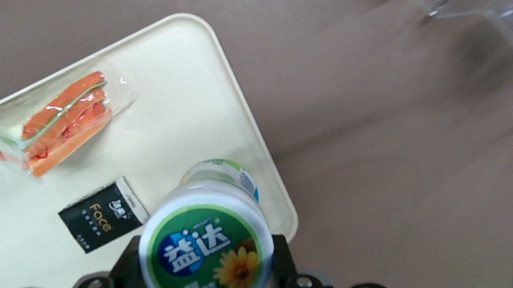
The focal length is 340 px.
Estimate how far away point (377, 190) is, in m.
0.36
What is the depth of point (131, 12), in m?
0.33
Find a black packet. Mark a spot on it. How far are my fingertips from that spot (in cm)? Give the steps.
Where the fingertips would meet: at (211, 248), depth ≈ 15.5 cm
Black packet: at (111, 212), depth ≈ 34.3 cm
Forward = object depth − fingertip depth = 34.3 − 15.5 = 18.8 cm
Right of the fingertips ≈ -11.3 cm
Down from the fingertips ≈ 2.9 cm
Straight-line distance = √(forward² + right² + down²) = √(18.8² + (-11.3)² + 2.9²) = 22.1 cm
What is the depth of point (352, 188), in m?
0.36
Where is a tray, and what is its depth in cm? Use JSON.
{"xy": [9, 243], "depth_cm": 38.3}
